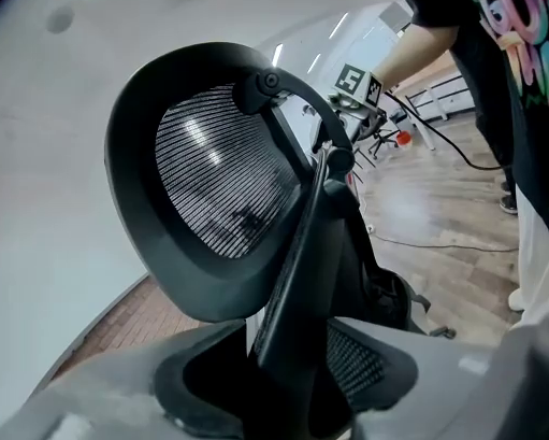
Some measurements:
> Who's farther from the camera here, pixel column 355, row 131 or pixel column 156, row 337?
pixel column 156, row 337
